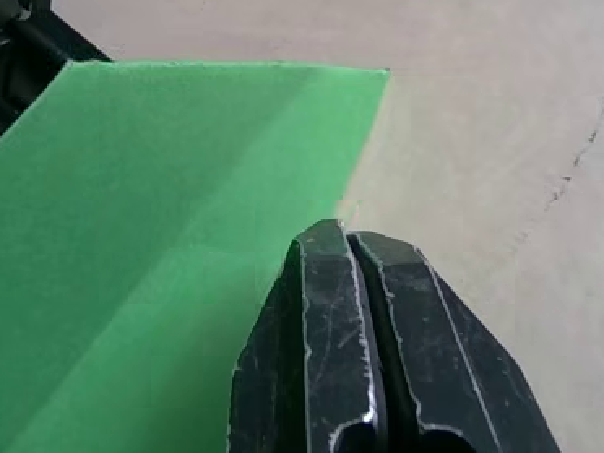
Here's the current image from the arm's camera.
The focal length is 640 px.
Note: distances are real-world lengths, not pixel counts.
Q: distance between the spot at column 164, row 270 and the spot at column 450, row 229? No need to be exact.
2 inches
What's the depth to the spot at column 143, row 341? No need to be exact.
4 inches
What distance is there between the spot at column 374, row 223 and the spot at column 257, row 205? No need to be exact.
1 inch
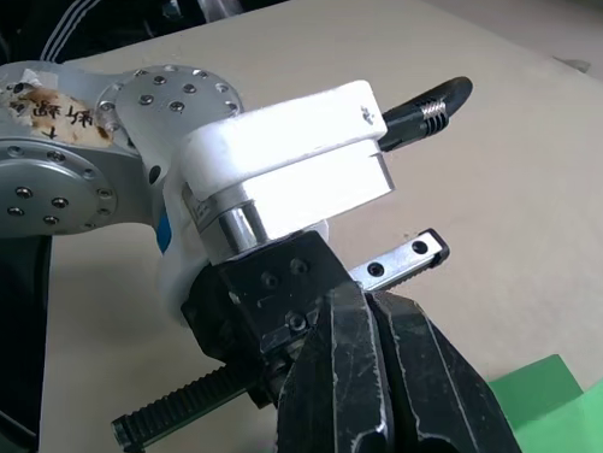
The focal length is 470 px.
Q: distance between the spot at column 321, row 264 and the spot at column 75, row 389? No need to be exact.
7 inches
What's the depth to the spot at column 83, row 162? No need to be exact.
7 inches
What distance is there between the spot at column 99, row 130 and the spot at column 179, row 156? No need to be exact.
3 inches
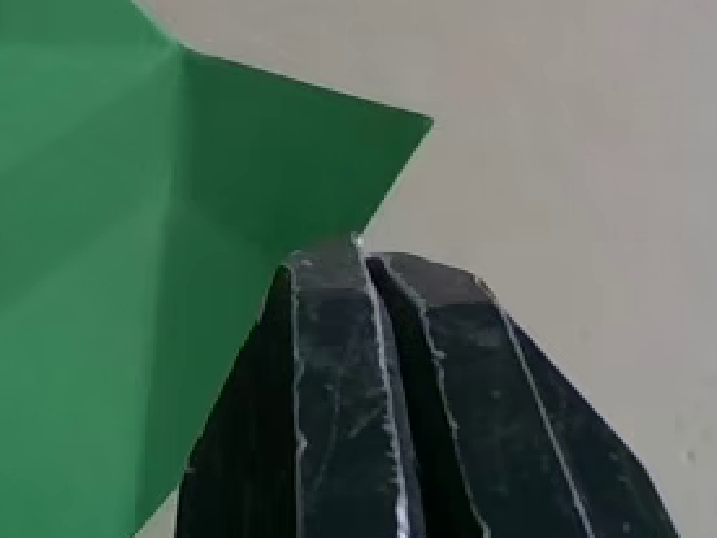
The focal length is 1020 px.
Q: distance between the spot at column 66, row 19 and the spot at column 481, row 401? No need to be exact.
6 inches
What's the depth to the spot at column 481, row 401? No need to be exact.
3 inches
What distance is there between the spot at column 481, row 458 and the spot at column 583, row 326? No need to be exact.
4 inches
